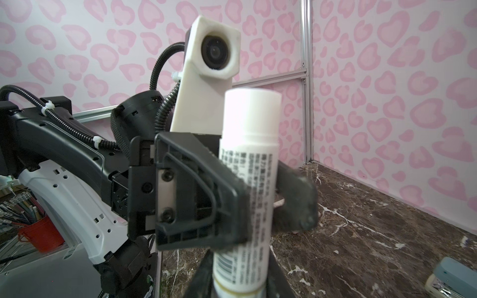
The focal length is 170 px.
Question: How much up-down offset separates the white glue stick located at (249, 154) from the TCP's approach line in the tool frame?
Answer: Should be 5.8 cm up.

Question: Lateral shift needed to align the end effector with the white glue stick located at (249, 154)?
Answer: Looks like 0.5 cm to the right.

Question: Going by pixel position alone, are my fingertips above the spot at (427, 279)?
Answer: Yes.

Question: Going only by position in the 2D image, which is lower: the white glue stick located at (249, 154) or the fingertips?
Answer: The fingertips are lower in the 2D image.

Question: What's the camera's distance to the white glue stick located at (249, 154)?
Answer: Around 6.2 cm.

